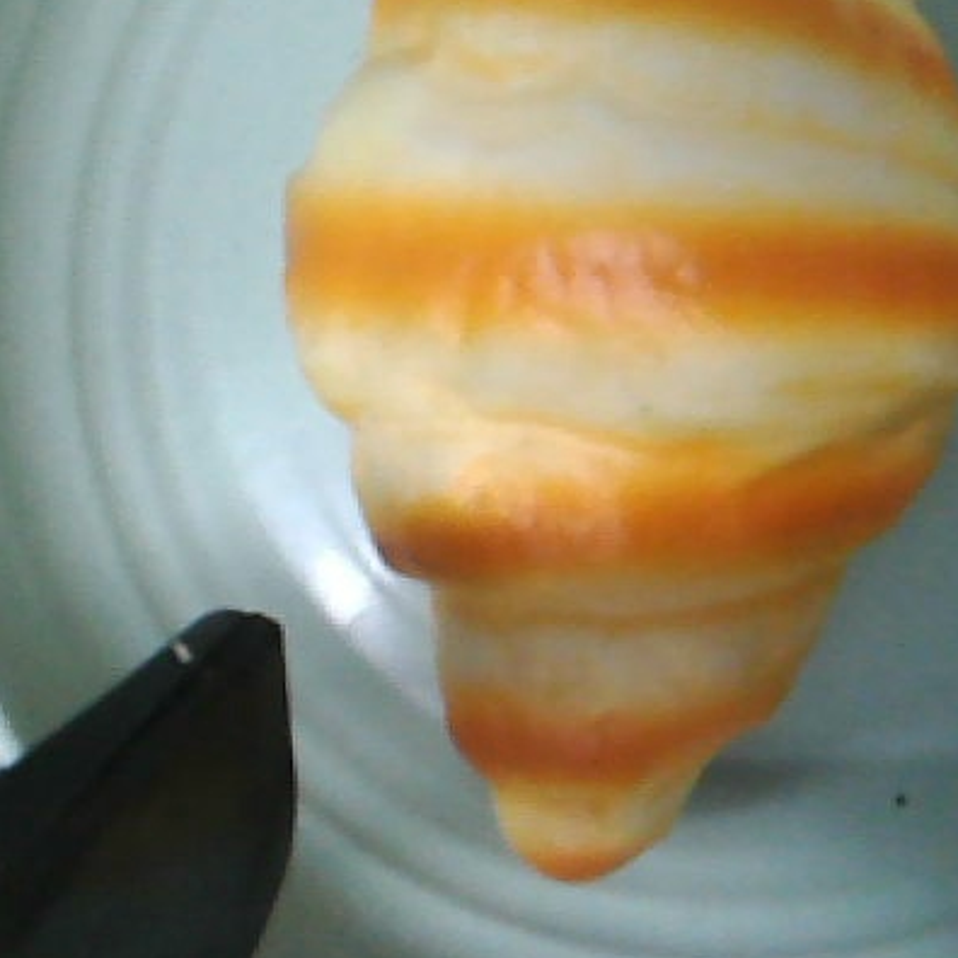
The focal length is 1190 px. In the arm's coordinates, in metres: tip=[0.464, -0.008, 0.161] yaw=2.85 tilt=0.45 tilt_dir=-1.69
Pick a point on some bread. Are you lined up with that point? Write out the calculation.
Bread: at (654, 289)
Going straight down, the gripper lands at: (641, 679)
Offset right in the picture ≈ 0.003 m
Offset up in the picture ≈ 0.038 m
Picture right, in the arm's axes = (cos(yaw), sin(yaw)) = (cos(2.85), sin(2.85)) = (-0.958, 0.287)
Picture up, in the arm's axes = (-sin(yaw), cos(yaw)) = (-0.287, -0.958)
Move = offset right × picture right + offset up × picture up = 0.003 × (-0.958, 0.287) + 0.038 × (-0.287, -0.958) = (-0.014, -0.036) m
Goal = tip + move = (0.464, -0.008) + (-0.014, -0.036) = (0.450, -0.044) m
Distance to move = √((-0.014)² + (-0.036)²) = 0.039 m
Lined up (within 0.02 m)? 0.039 ≥ 0.02, so no
